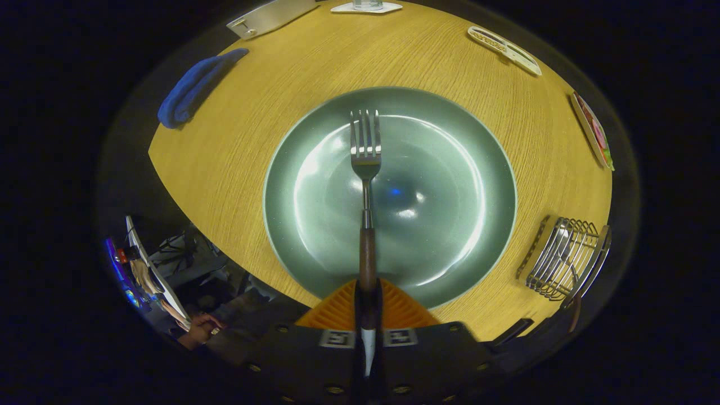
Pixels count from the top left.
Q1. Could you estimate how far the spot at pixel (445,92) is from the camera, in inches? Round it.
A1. About 6 inches.

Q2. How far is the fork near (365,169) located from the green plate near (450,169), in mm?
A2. Estimated: 75 millimetres.

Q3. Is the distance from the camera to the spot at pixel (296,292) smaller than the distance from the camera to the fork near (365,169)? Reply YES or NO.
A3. NO.

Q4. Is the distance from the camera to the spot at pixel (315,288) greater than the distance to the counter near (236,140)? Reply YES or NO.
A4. NO.

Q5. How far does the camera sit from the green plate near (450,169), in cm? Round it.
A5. Its depth is about 15 centimetres.

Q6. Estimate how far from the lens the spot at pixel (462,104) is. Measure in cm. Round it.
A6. That's 14 centimetres.

